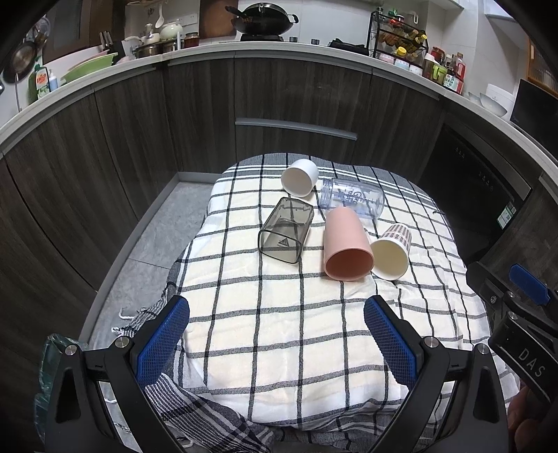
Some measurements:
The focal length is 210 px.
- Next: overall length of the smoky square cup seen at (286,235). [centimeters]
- 10cm or so.
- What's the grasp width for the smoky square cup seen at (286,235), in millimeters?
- 65mm wide.
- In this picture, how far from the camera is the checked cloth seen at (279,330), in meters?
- That's 0.26m.
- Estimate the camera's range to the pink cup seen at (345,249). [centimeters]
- Somewhere near 27cm.
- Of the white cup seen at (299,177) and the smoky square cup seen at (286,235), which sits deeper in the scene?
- The white cup is more distant.
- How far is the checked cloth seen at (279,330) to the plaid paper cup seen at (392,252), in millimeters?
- It comes to 201mm.
